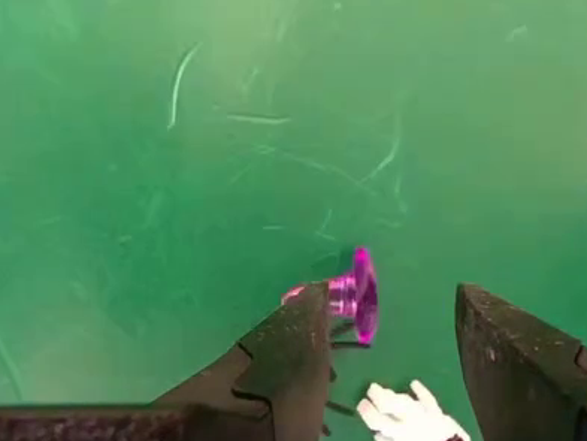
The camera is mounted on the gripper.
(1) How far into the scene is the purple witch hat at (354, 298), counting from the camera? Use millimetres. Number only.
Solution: 116
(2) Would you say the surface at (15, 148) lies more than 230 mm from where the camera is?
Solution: no
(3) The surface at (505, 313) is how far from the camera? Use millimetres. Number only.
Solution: 85
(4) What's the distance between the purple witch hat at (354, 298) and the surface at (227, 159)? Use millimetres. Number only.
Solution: 44
